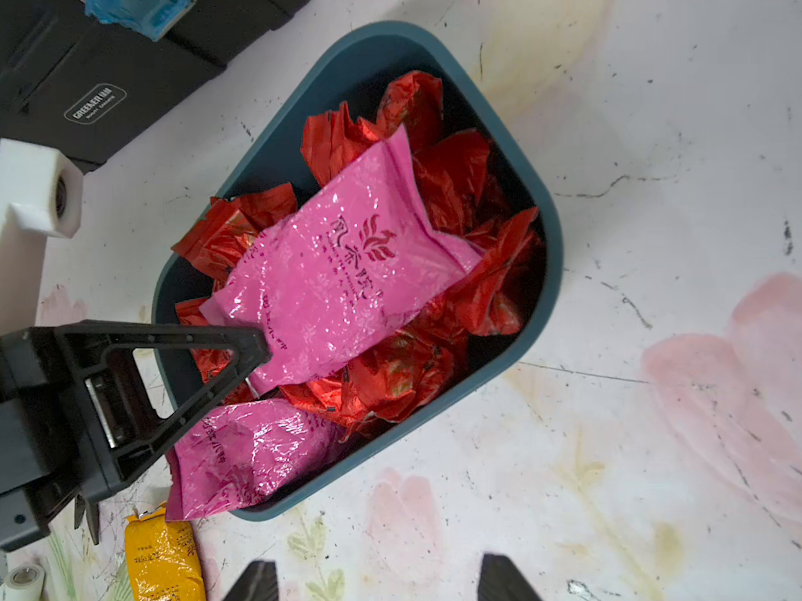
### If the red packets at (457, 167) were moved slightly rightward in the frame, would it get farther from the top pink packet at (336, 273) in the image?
yes

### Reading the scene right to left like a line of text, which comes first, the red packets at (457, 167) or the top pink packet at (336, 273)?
the red packets

